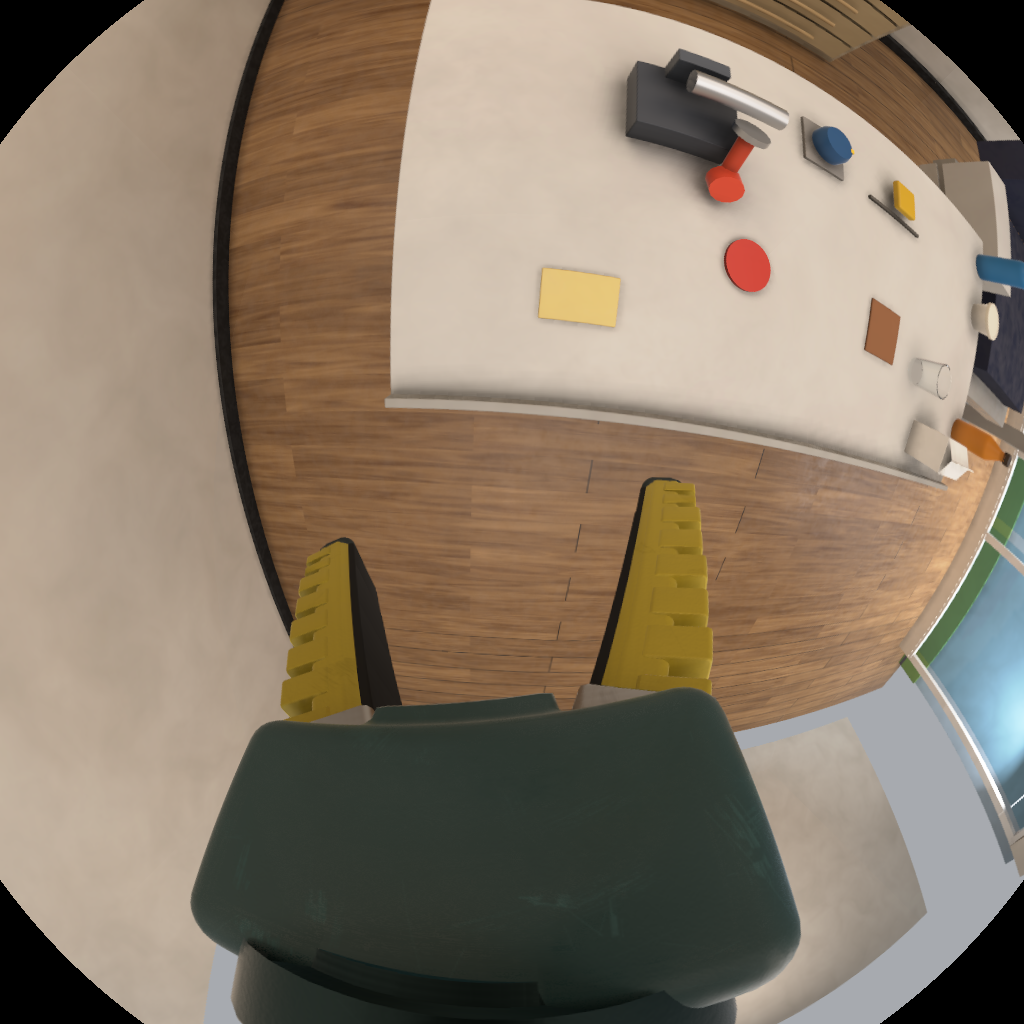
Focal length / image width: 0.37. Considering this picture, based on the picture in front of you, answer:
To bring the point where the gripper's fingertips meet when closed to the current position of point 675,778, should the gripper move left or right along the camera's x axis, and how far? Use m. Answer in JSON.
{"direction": "right", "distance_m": 0.024}

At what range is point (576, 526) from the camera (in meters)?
1.530

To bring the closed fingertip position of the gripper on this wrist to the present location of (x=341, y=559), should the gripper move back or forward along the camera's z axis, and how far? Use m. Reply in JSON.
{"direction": "back", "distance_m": 0.018}

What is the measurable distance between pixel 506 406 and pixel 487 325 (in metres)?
0.097

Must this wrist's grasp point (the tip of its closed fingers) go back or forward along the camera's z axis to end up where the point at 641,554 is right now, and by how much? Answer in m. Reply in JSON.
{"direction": "back", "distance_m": 0.049}

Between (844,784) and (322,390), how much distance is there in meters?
5.528

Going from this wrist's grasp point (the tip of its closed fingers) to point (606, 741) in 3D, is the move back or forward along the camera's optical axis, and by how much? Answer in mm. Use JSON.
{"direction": "back", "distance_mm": 100}

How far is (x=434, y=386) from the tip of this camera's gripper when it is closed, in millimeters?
341

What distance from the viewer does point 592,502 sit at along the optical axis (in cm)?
147.6

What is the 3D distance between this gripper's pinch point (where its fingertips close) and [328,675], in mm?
80

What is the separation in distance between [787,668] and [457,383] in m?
3.035

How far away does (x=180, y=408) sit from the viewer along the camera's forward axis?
0.936m

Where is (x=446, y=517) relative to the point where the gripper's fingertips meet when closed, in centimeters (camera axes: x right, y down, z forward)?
(-25.8, 1.1, 137.1)

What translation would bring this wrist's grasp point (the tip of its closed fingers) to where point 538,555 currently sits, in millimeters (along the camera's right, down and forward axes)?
(118, 173, 1462)

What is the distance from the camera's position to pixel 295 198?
87.0 cm

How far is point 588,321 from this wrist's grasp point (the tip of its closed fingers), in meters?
0.346

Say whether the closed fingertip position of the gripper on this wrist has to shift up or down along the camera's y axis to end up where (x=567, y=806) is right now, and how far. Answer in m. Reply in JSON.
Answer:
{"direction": "down", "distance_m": 0.022}

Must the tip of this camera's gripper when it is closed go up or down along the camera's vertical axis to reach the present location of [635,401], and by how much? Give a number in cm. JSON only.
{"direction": "up", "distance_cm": 14.6}

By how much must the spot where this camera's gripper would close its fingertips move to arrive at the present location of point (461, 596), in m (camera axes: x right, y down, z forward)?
(-0.228, 0.380, 1.579)

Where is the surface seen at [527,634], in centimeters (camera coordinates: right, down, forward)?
(7.8, 61.6, 184.4)
